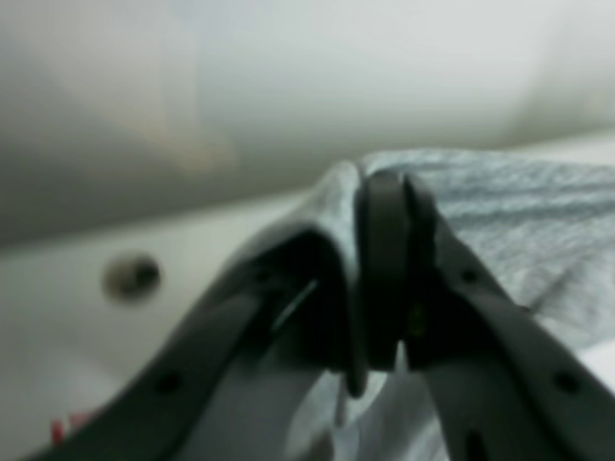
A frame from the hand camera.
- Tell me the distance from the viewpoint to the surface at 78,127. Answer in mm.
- approx. 581 mm
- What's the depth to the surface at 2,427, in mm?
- approx. 497 mm
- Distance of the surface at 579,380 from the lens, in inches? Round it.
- approx. 2 in
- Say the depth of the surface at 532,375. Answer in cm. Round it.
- approx. 6 cm
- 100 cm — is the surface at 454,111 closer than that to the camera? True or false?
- true
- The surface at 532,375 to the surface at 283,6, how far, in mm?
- approx. 530 mm
